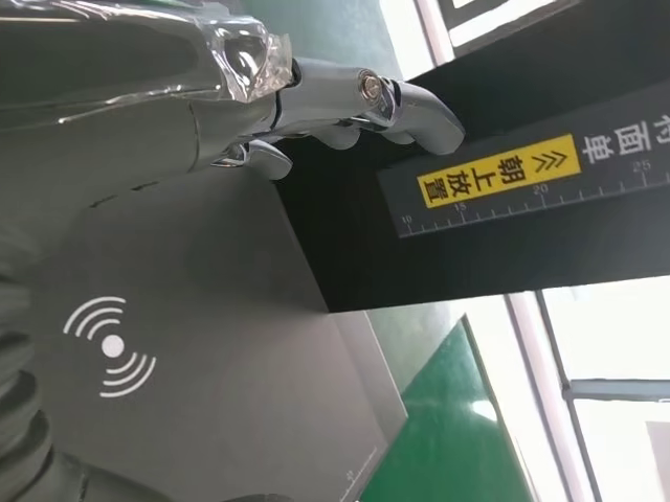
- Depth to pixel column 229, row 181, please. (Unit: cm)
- Maybe 35.3 cm.
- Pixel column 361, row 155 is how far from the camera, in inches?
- Somewhere near 12.8 in.
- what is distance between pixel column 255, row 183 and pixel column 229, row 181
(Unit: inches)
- Around 1.0 in, point to point.
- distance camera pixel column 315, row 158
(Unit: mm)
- 348 mm from the camera.
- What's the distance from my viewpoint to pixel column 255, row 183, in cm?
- That's 37.3 cm.
